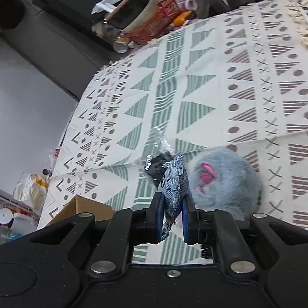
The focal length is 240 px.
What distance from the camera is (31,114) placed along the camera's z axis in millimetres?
1508

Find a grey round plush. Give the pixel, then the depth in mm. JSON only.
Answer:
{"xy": [224, 183], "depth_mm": 261}

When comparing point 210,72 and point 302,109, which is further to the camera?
point 210,72

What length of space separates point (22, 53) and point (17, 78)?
0.20 m

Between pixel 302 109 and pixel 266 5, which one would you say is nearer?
pixel 302 109

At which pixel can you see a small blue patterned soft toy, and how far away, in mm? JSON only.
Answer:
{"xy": [175, 183], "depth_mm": 138}

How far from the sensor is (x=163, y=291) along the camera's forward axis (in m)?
0.05

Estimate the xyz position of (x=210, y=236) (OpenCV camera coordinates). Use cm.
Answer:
(2.3, 3.4, 9.3)

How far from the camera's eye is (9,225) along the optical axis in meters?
1.34

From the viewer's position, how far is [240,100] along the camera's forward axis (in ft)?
1.21

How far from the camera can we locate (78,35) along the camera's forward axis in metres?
0.82

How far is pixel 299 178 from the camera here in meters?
0.25

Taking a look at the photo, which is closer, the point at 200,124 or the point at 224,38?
the point at 200,124

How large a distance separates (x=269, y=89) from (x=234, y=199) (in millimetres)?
207

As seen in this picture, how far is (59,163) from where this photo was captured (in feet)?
2.30

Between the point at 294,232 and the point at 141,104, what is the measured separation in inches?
20.03

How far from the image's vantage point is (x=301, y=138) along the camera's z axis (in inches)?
10.59

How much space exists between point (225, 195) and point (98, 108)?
522 mm

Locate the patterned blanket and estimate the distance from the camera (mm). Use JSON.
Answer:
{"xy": [231, 96], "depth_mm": 383}

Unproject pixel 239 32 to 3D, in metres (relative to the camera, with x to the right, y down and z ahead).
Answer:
(0.181, -0.263, 0.445)
